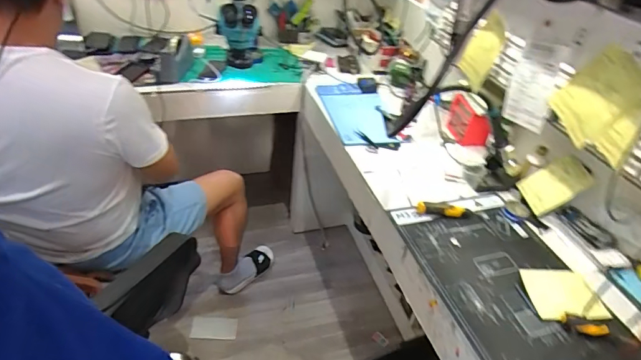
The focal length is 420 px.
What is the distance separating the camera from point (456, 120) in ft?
4.20

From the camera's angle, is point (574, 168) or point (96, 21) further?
point (96, 21)

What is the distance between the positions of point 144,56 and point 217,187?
0.46 m

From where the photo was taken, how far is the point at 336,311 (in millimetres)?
1668

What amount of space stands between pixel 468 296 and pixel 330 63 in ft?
3.33

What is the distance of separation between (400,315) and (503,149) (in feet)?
2.66

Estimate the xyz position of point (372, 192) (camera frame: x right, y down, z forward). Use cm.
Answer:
(13.1, 3.1, 105.2)

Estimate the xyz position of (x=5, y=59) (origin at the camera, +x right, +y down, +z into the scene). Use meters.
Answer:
(-0.534, -0.205, 0.716)

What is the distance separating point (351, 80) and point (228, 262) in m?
0.82

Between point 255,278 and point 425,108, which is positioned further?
point 255,278

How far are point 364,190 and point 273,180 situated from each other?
1.03 meters

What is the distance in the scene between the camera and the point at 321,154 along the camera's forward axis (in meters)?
1.50

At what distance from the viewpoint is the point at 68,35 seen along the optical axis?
1.39 metres

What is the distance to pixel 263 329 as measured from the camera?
1.55 meters

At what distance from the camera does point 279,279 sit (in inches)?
68.20

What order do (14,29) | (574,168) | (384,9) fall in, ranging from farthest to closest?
(384,9), (574,168), (14,29)

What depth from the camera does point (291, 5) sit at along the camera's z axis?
1.46 meters

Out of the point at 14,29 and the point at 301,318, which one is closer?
the point at 14,29

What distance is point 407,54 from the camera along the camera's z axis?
151.4cm

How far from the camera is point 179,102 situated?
1.29 meters

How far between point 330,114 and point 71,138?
0.79 metres

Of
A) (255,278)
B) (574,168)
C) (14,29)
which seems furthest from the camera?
(255,278)

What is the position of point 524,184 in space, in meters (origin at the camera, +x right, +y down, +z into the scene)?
(0.532, 0.011, 1.077)
